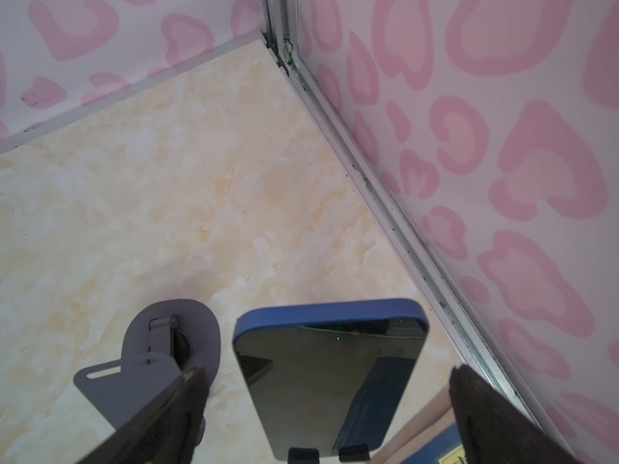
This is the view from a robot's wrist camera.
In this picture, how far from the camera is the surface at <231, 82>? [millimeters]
about 299 millimeters
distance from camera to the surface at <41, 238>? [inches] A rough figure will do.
about 10 inches
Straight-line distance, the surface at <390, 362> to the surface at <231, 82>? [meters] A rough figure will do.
about 0.31 meters
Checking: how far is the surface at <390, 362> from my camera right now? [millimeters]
about 97 millimeters
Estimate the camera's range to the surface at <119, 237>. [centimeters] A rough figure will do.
about 26 centimeters
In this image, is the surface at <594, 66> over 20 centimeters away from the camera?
no
